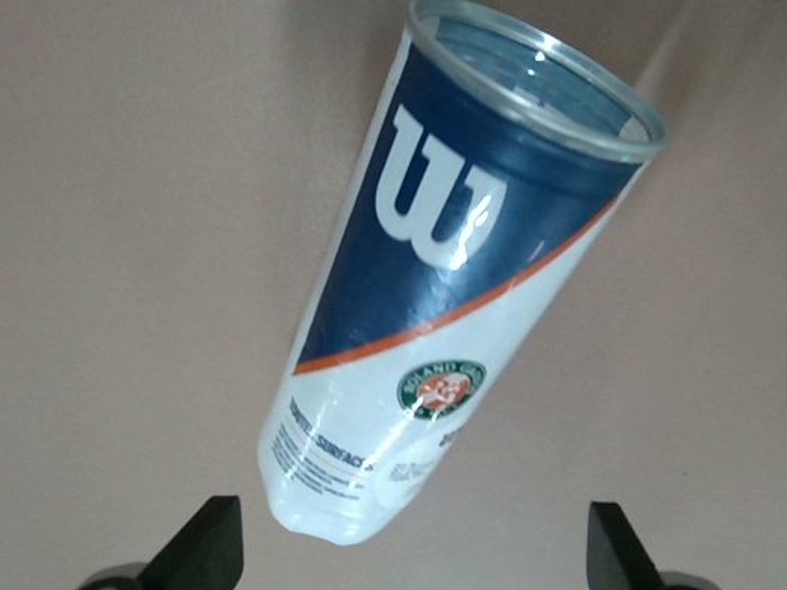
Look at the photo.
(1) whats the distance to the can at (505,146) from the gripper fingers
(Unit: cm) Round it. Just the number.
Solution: 11
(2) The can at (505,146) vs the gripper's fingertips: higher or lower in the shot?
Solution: higher
